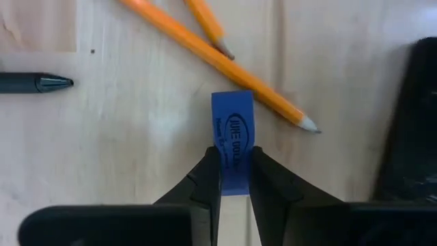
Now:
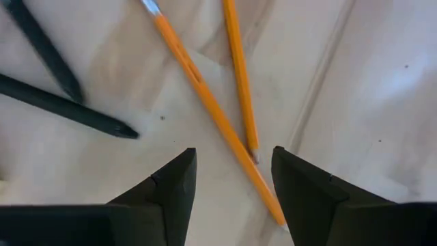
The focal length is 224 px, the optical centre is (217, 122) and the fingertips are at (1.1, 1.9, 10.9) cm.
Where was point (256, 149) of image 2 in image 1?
[223, 40]
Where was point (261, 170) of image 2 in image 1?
[243, 64]
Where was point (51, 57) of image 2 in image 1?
out of view
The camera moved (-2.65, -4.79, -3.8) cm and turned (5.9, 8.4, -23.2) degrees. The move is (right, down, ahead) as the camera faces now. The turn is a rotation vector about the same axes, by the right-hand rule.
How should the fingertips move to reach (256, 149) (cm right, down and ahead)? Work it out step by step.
In image 1: (223, 40)
Lens distortion: small
Without the rotation = (223, 40) rotated by (-5.9, -8.4, 23.2) degrees = (218, 67)
Disparity in y = 67 - 149 = -82 px
Pixels from centre = 67 - 122 = -55 px
Depth = (focal length × move down - pixels from centre × move ahead) / disparity = (224 × (-4.79) - (-55) × (-3.8)) / (-82) = (-1072.96 - 209) / (-82) = -1281.96 / (-82) = 15.6 cm
Right of the camera = (x - centre x) × depth / focal length = (256 - 217) × 15.6 / 224 = 2.7 cm
Down from the camera = (y - centre y) × depth / focal length = (149 - 122) × 15.6 / 224 = 1.9 cm
Offset = (right, down, depth) - fingertips = (2.7, 1.9, 15.6) - (1.1, 1.9, 10.9) = (1.6, 0.0, 4.7) cm
Between the fingers? no
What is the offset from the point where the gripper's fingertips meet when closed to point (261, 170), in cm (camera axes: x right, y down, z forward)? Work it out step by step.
In image 1: (243, 64)
Lens distortion: small
Without the rotation = (243, 64) rotated by (-5.9, -8.4, 23.2) degrees = (226, 96)
Disparity in y = 96 - 170 = -74 px
Pixels from centre = 96 - 122 = -26 px
Depth = (focal length × move down - pixels from centre × move ahead) / disparity = (224 × (-4.79) - (-26) × (-3.8)) / (-74) = (-1072.96 - 98.8) / (-74) = -1171.76 / (-74) = 15.8 cm
Right of the camera = (x - centre x) × depth / focal length = (261 - 217) × 15.8 / 224 = 3.1 cm
Down from the camera = (y - centre y) × depth / focal length = (170 - 122) × 15.8 / 224 = 3.4 cm
Offset = (right, down, depth) - fingertips = (3.1, 3.4, 15.8) - (1.1, 1.9, 10.9) = (2.0, 1.5, 4.9) cm
Between the fingers? no
